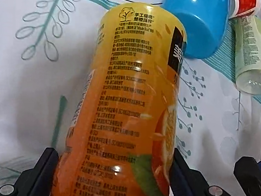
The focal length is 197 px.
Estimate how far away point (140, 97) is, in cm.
8.7
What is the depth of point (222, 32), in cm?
15.1
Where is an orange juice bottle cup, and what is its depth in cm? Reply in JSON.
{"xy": [127, 115], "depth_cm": 8.4}
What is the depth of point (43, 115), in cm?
12.8
